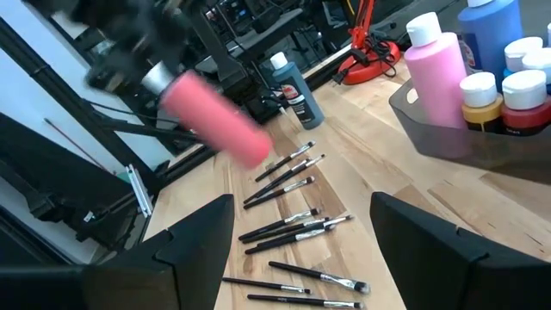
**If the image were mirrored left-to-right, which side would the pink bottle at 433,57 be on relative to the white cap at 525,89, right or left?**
Right.

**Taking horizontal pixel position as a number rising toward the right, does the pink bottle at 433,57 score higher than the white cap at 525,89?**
No.

